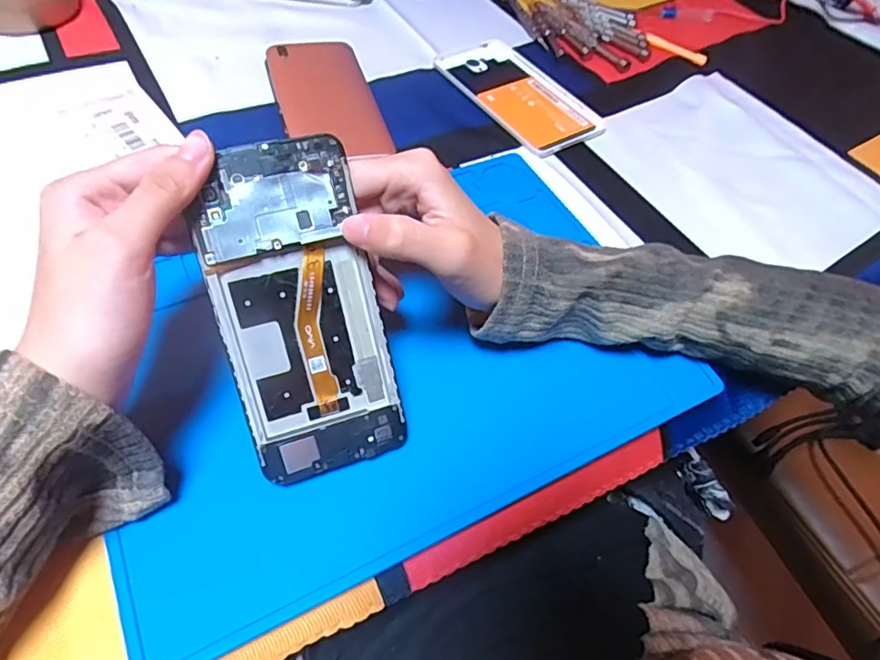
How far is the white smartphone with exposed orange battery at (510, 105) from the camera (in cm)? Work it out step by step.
Edge pixels: (435, 59), (604, 128)
Physical span across the view ≈ 15.5 cm
Span in the image = √((604 - 435)² + (128 - 59)²) = 183 px
Focal length ≈ 560 px
Depth = focal length · physical span / span in the image = 560 · 15.5 / 183 = 47.4 cm
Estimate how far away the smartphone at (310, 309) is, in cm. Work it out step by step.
Edge pixels: (257, 144), (330, 470)
Physical span across the view ≈ 15.2 cm
Span in the image = √((330 - 257)² + (470 - 144)²) = 334 px
Depth = focal length · physical span / span in the image = 560 · 15.2 / 334 = 25.5 cm
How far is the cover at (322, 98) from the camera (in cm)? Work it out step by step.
Edge pixels: (267, 49), (395, 152)
Physical span across the view ≈ 13.1 cm
Span in the image = √((395 - 267)² + (152 - 49)²) = 164 px
Depth = focal length · physical span / span in the image = 560 · 13.1 / 164 = 44.7 cm
